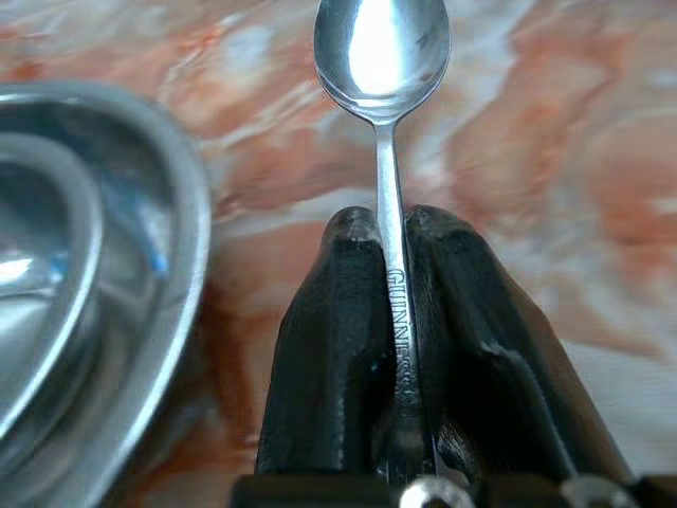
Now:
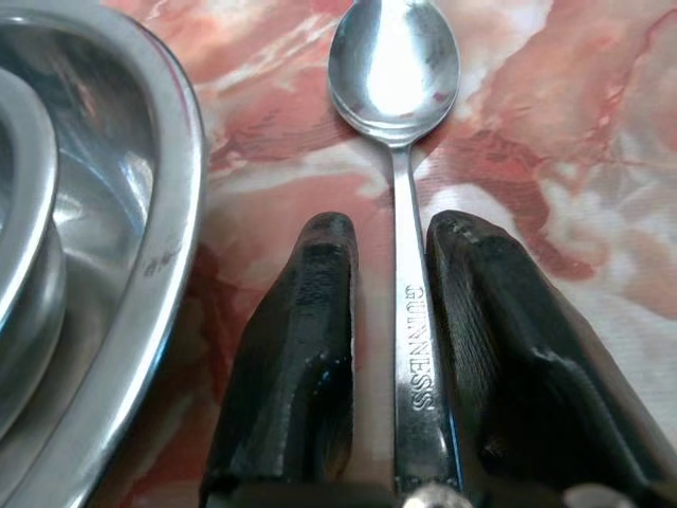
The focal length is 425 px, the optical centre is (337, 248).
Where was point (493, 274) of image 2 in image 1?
on the gripper
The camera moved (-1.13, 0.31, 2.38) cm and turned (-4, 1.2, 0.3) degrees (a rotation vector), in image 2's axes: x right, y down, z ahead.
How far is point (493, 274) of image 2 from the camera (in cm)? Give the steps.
Same point in image 1: it moves with the camera, so can't triangulate
Estimated depth ~ 6.8 cm
